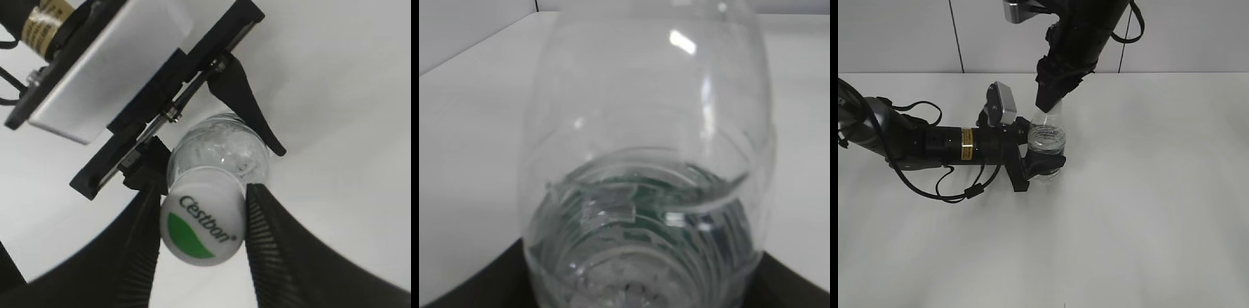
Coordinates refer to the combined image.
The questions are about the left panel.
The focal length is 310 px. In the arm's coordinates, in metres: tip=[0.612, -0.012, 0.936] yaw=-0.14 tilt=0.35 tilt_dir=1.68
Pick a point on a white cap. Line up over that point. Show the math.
White cap: pixel (202, 224)
Where the gripper would land: (204, 208)
Offset right in the picture ≈ 0.000 m
Offset up in the picture ≈ -0.004 m
Picture right, in the arm's axes = (cos(yaw), sin(yaw)) = (cos(-0.14), sin(-0.14)) = (0.990, -0.140)
Picture up, in the arm's axes = (-sin(yaw), cos(yaw)) = (0.140, 0.990)
Move = offset right × picture right + offset up × picture up = 0.000 × (0.990, -0.140) + (-0.004) × (0.140, 0.990) = (-0.001, -0.004) m
New position = tip + move = (0.612, -0.012) + (-0.001, -0.004) = (0.611, -0.016) m
Length of the move = √((-0.001)² + (-0.004)²) = 0.004 m
Lined up to begin with (within 0.02 m)? 0.004 < 0.02, so yes
